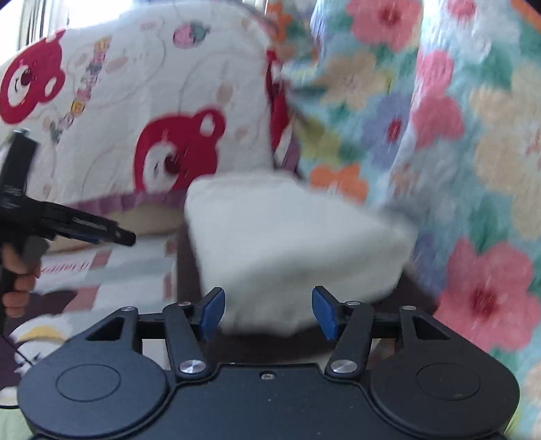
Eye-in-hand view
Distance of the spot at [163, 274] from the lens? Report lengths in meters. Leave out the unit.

0.464

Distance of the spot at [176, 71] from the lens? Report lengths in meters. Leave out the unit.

0.458

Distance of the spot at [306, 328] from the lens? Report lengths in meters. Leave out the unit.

0.201

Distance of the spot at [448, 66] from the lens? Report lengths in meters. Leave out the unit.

0.211

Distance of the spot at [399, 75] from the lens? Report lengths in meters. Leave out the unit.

0.397

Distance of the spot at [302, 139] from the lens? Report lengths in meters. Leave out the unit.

0.590

